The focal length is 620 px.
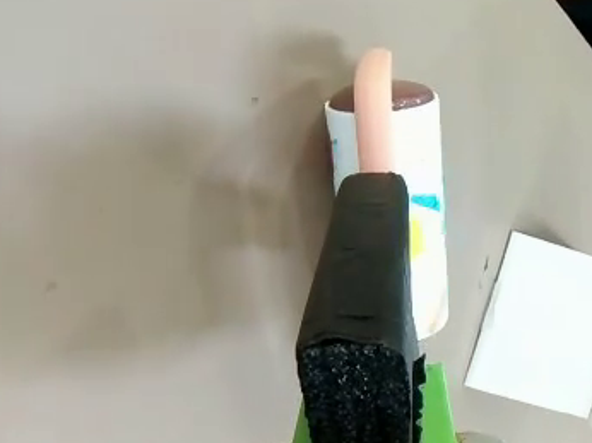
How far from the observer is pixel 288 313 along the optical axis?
0.256 metres

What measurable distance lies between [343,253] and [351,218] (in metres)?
0.018

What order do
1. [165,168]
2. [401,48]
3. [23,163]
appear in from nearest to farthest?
[23,163], [165,168], [401,48]

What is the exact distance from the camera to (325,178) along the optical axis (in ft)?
0.832

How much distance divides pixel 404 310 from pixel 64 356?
0.432 ft

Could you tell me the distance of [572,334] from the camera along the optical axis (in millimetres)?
352

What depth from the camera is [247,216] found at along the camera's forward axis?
9.12 inches

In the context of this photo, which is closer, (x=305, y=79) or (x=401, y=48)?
(x=305, y=79)

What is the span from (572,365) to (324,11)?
264 mm

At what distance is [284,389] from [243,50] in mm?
143

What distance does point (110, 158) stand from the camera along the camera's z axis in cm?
19.1

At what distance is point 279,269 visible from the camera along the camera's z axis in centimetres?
24.8

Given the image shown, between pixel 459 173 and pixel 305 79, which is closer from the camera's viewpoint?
pixel 305 79

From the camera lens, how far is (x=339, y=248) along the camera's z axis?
131mm

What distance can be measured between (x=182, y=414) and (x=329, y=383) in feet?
0.475

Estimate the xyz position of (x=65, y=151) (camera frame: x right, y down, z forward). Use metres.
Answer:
(-0.071, -0.022, 0.181)

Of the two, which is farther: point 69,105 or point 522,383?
point 522,383

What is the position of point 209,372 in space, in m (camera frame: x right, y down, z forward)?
(-0.035, 0.058, 0.235)

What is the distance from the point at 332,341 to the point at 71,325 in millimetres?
123

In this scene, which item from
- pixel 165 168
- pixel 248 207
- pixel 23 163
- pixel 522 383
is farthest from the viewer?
pixel 522 383

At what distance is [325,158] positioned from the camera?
0.251 meters

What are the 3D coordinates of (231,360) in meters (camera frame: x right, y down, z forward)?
(-0.026, 0.055, 0.242)

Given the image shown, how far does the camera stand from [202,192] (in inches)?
8.53
